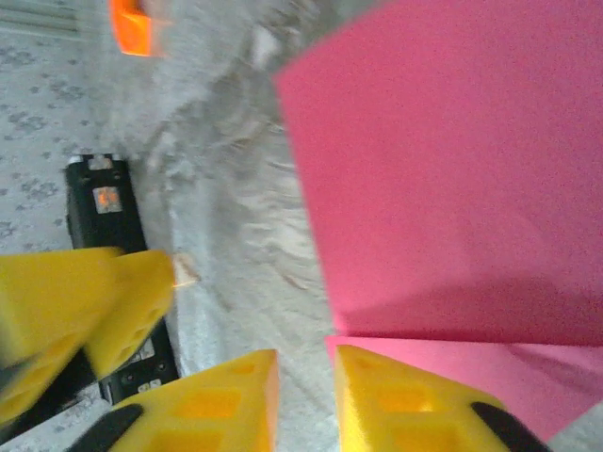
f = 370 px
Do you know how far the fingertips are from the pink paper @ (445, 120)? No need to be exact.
8 cm
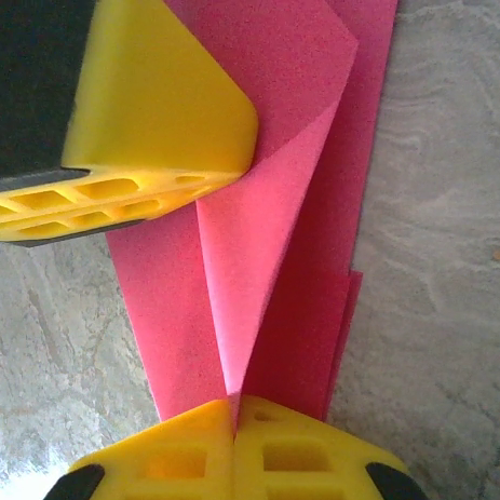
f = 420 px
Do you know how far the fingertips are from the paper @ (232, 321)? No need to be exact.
2 cm
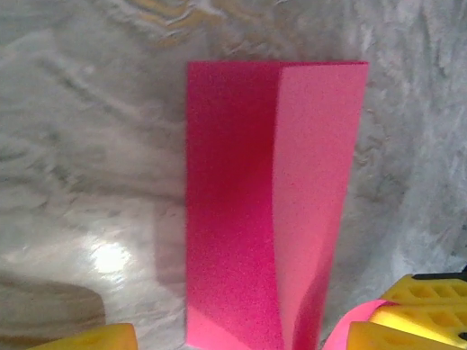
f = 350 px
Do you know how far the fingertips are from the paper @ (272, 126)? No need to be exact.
6 cm
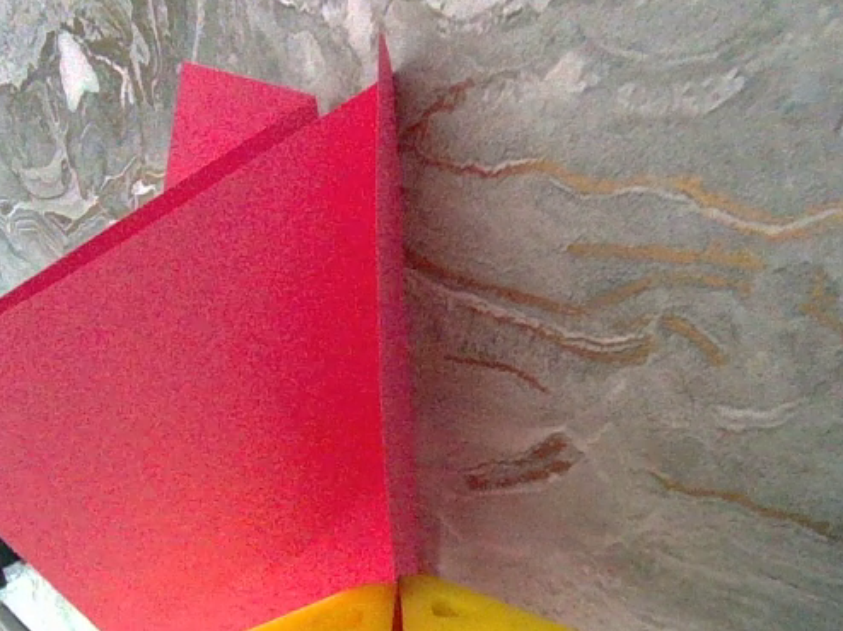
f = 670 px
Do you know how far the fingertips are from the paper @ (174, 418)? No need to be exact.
5 cm
